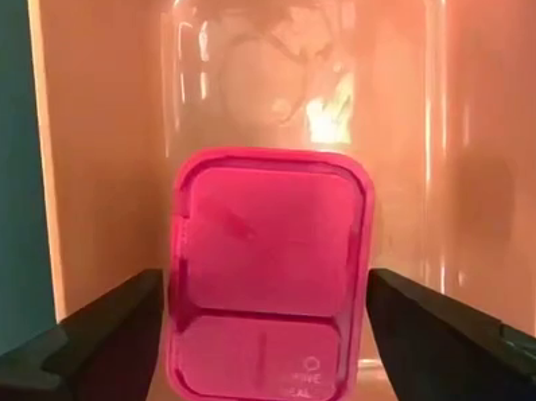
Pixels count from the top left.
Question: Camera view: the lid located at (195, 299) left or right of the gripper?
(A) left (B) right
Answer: (A)

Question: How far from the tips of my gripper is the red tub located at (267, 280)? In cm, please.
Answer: 0.8 cm

